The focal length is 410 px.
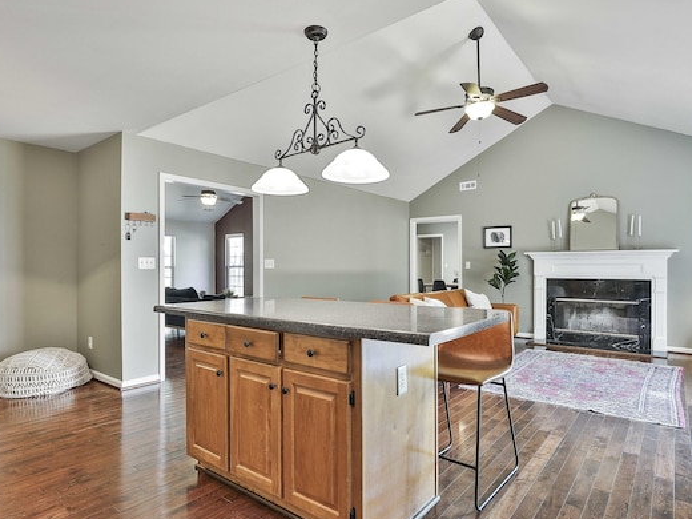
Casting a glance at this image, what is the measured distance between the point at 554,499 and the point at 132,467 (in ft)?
7.44

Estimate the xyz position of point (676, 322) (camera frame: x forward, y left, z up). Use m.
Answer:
(5.43, -4.39, -0.84)

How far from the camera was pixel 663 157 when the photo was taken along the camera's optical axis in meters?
5.50

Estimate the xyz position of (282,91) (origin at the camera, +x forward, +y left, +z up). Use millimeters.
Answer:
(4013, 615, 1634)

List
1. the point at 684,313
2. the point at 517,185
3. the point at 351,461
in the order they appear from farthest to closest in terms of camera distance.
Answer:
the point at 517,185 → the point at 684,313 → the point at 351,461

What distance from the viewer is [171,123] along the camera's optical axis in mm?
3924

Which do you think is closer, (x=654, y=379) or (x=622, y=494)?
(x=622, y=494)

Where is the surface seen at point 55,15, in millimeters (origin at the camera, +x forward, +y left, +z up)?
(2142, 1507, 1263)

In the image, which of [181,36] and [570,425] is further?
[570,425]

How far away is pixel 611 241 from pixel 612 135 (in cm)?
150

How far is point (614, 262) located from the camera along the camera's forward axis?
224 inches

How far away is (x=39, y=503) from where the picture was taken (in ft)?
6.36

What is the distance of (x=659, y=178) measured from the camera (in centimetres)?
554

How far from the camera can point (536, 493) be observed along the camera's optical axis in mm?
2052

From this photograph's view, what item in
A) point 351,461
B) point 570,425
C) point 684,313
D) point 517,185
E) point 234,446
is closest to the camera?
point 351,461

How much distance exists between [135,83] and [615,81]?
464 cm

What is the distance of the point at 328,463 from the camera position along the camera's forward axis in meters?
1.60

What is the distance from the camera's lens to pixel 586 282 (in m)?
5.93

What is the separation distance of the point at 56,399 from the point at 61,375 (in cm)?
29

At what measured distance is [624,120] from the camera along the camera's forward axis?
5.70 m

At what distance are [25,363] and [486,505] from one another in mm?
3946

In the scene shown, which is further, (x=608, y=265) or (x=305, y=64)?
(x=608, y=265)

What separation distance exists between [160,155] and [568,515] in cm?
433
